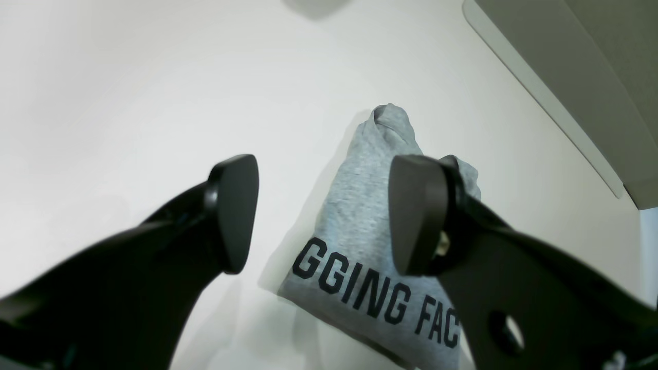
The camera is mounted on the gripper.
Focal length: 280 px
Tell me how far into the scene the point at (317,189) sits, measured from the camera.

about 27.5 cm

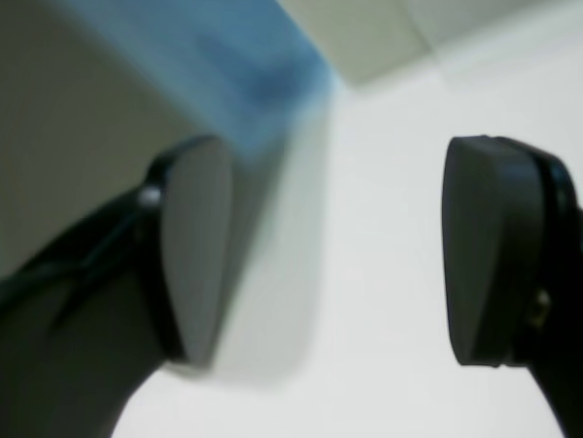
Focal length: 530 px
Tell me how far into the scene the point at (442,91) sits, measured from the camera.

about 49.9 cm

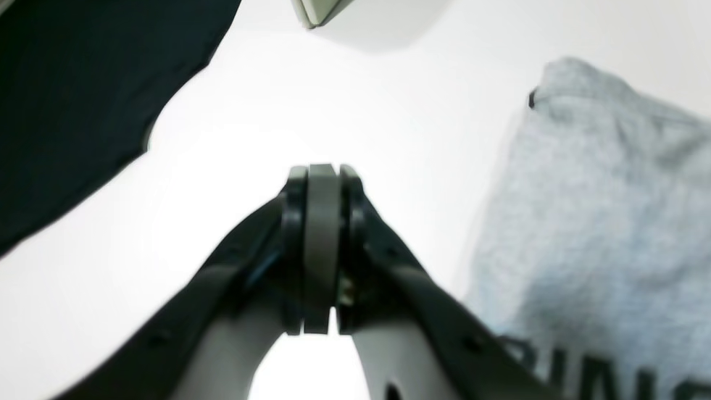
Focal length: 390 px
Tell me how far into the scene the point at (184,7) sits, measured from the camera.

about 51.6 cm

